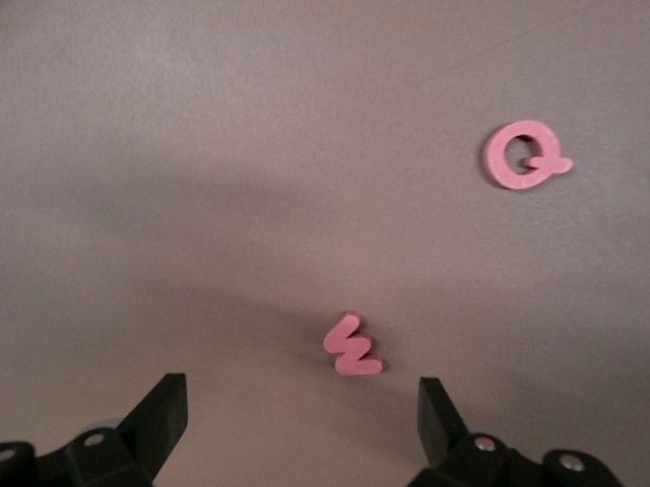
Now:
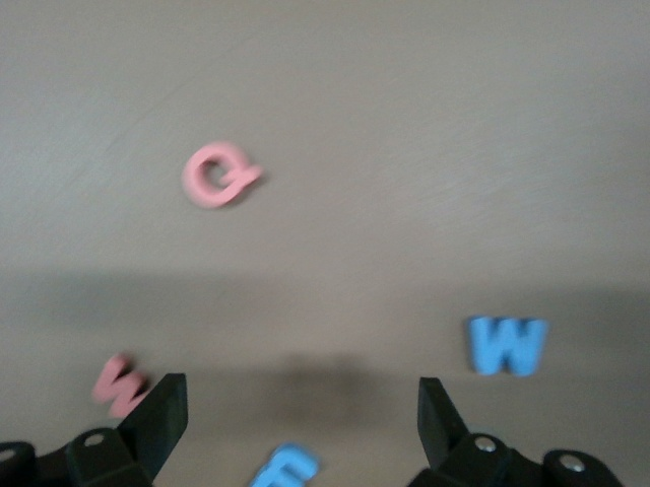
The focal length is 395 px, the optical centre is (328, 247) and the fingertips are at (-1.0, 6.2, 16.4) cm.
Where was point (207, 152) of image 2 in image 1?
[525, 128]
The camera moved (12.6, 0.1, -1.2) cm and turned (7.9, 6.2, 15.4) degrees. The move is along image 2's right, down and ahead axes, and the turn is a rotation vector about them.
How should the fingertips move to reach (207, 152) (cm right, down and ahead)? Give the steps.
Same point in image 1: (525, 128)
Lens distortion: small
Without the rotation = (525, 128) rotated by (-7.9, -6.2, -15.4) degrees = (440, 150)
Disparity in x = 440 − 207 = 233 px
Pixels from centre = 440 − 328 = 112 px
Depth = (focal length × move right − pixels from centre × move ahead) / disparity = (395 × 12.6 − 112 × (-1.2)) / 233 = (4977 − (-134.4)) / 233 = 5111.4 / 233 = 21.9 cm
Right of the camera = (x − centre x) × depth / focal length = (207 − 328) × 21.9 / 395 = -6.7 cm
Down from the camera = (y − centre y) × depth / focal length = (152 − 247) × 21.9 / 395 = -5.3 cm
Offset = (right, down, depth) − fingertips = (-6.7, -5.3, 21.9) − (-1.0, 6.2, 16.4) = (-5.7, -11.5, 5.5) cm
Between the fingers? no
